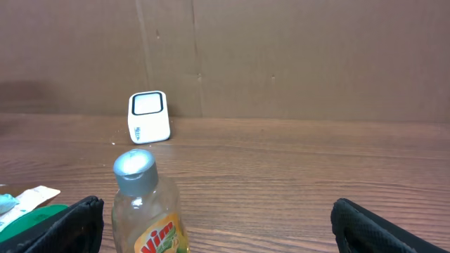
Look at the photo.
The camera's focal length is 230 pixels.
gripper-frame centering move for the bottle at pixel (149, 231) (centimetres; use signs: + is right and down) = (-5.9, 8.2)
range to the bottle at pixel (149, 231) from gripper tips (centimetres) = 11.7
